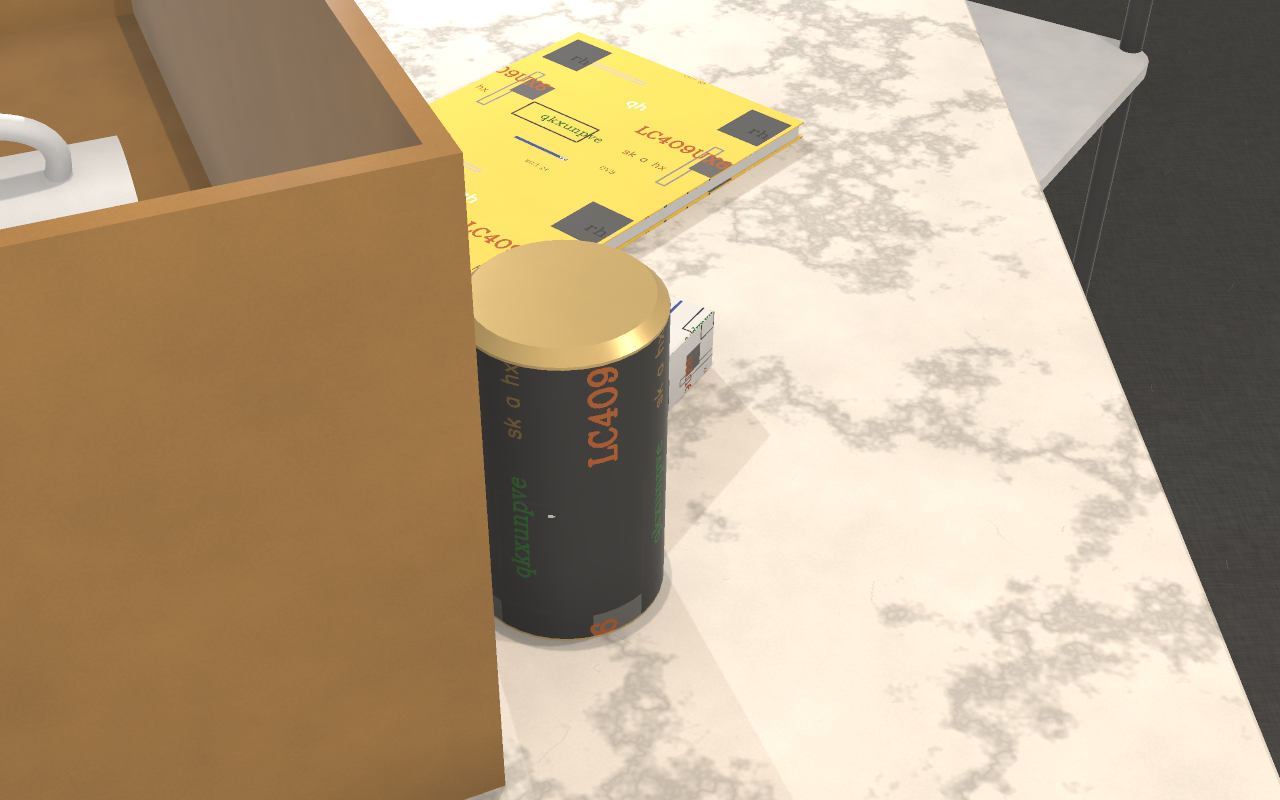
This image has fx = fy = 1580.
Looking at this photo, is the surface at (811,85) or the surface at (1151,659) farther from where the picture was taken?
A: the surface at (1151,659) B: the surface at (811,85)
B: the surface at (811,85)

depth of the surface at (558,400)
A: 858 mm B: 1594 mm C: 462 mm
C: 462 mm

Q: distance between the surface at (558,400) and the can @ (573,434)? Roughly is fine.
14 mm

